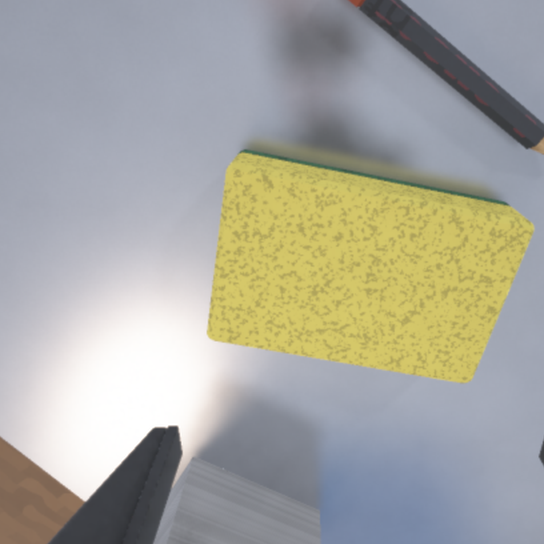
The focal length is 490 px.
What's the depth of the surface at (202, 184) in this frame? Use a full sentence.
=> The surface at (202, 184) appears at a camera distance of 20.3 cm.
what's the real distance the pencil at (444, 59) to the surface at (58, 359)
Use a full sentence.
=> The distance separating the pencil at (444, 59) and the surface at (58, 359) is roughly 21.5 cm.
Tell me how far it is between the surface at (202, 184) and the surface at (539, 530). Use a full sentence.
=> Going straight from the surface at (202, 184) to the surface at (539, 530) covers 27.0 cm.
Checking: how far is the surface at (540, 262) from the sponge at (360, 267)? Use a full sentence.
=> Going straight from the surface at (540, 262) to the sponge at (360, 267) covers 8.6 cm.
